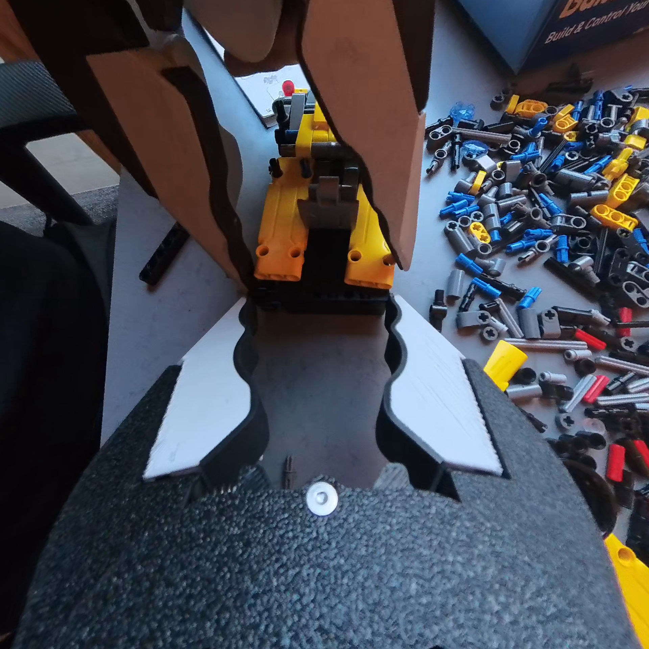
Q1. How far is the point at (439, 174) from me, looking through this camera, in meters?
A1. The point at (439, 174) sits about 0.177 m away.

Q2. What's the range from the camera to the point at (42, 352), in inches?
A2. About 8.1 in.

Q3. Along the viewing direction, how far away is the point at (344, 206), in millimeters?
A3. I'd say 125 mm.

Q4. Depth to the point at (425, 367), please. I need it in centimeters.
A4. Depth: 8.9 cm.

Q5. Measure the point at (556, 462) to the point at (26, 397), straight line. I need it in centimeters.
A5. Approximately 29.5 cm.

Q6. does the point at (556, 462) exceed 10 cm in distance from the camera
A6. Nope.

